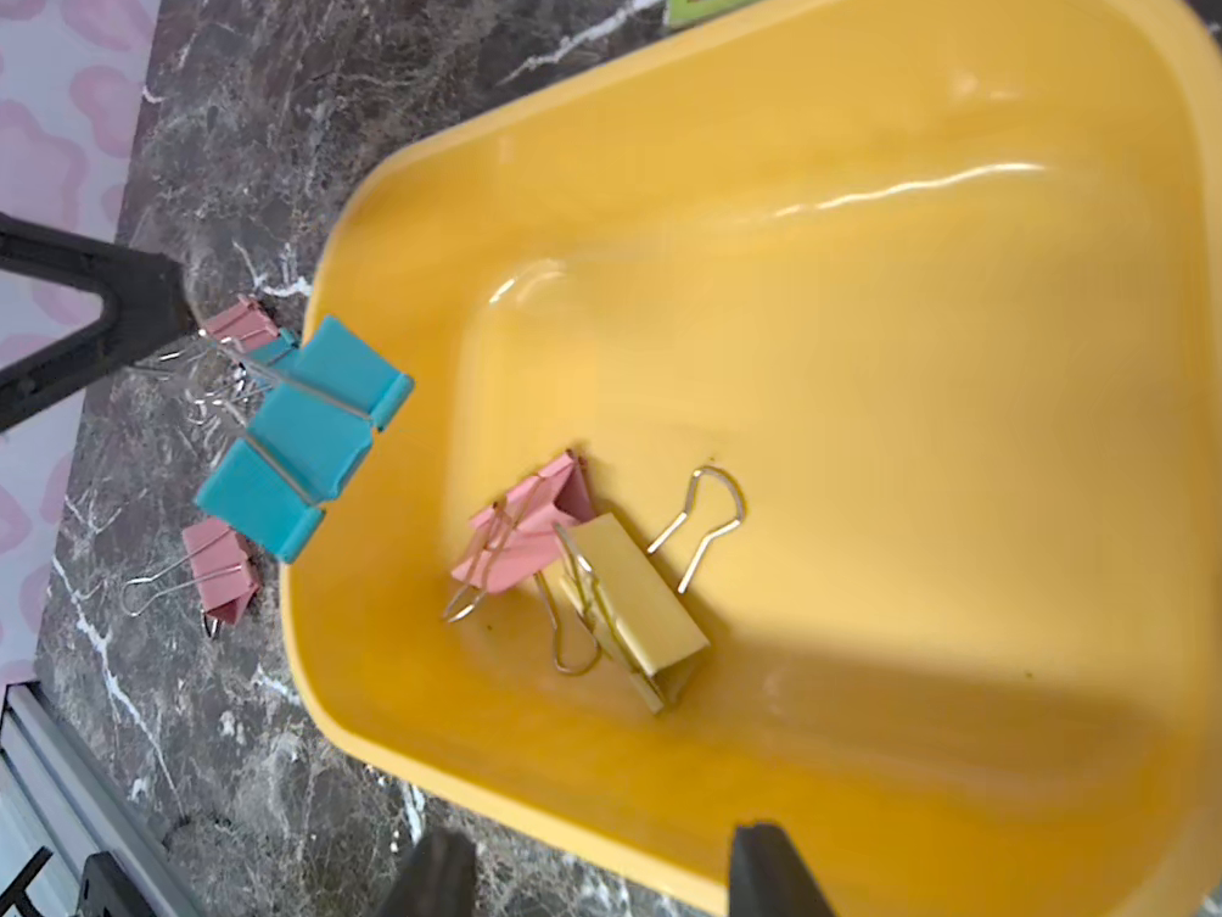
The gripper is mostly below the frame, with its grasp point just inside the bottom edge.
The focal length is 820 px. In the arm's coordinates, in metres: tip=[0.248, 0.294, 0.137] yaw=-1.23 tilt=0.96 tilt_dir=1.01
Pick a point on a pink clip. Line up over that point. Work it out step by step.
Pink clip: pixel (522, 530)
Going straight down, the gripper lands at: (946, 761)
Gap right in the image ≈ -0.114 m
Gap up in the image ≈ 0.052 m
Image right, in the arm's axes = (cos(yaw), sin(yaw)) = (cos(-1.23), sin(-1.23)) = (0.334, -0.942)
Image up, in the arm's axes = (-sin(yaw), cos(yaw)) = (0.942, 0.334)
Move = gap right × image right + gap up × image up = -0.114 × (0.334, -0.942) + 0.052 × (0.942, 0.334) = (0.011, 0.125) m
New position = tip + move = (0.248, 0.294) + (0.011, 0.125) = (0.259, 0.419) m
Distance to move = √(0.011² + 0.125²) = 0.125 m
Lined up already (within 0.02 m)? 0.125 ≥ 0.02, so no
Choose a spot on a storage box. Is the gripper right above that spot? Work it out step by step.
Storage box: pixel (883, 311)
Going straight down, the gripper lands at: (946, 761)
Gap right in the image ≈ -0.005 m
Gap up in the image ≈ 0.098 m
Image right, in the arm's axes = (cos(yaw), sin(yaw)) = (cos(-1.23), sin(-1.23)) = (0.334, -0.942)
Image up, in the arm's axes = (-sin(yaw), cos(yaw)) = (0.942, 0.334)
Move = gap right × image right + gap up × image up = -0.005 × (0.334, -0.942) + 0.098 × (0.942, 0.334) = (0.091, 0.037) m
New position = tip + move = (0.248, 0.294) + (0.091, 0.037) = (0.339, 0.331) m
Distance to move = √(0.091² + 0.037²) = 0.098 m
Lined up (within 0.02 m)? 0.098 ≥ 0.02, so no
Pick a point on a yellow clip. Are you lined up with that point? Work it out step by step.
Yellow clip: pixel (638, 602)
Going straight down, the gripper lands at: (946, 761)
Gap right in the image ≈ -0.075 m
Gap up in the image ≈ 0.032 m
Image right, in the arm's axes = (cos(yaw), sin(yaw)) = (cos(-1.23), sin(-1.23)) = (0.334, -0.942)
Image up, in the arm's axes = (-sin(yaw), cos(yaw)) = (0.942, 0.334)
Move = gap right × image right + gap up × image up = -0.075 × (0.334, -0.942) + 0.032 × (0.942, 0.334) = (0.005, 0.081) m
New position = tip + move = (0.248, 0.294) + (0.005, 0.081) = (0.253, 0.375) m
Distance to move = √(0.005² + 0.081²) = 0.081 m
Lined up (within 0.02 m)? 0.081 ≥ 0.02, so no
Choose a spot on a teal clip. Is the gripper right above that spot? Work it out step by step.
Teal clip: pixel (306, 436)
Going straight down, the gripper lands at: (946, 761)
Gap right in the image ≈ -0.095 m
Gap up in the image ≈ 0.063 m
Image right, in the arm's axes = (cos(yaw), sin(yaw)) = (cos(-1.23), sin(-1.23)) = (0.334, -0.942)
Image up, in the arm's axes = (-sin(yaw), cos(yaw)) = (0.942, 0.334)
Move = gap right × image right + gap up × image up = -0.095 × (0.334, -0.942) + 0.063 × (0.942, 0.334) = (0.028, 0.111) m
New position = tip + move = (0.248, 0.294) + (0.028, 0.111) = (0.276, 0.405) m
Distance to move = √(0.028² + 0.111²) = 0.114 m
Lined up (within 0.02 m)? 0.114 ≥ 0.02, so no
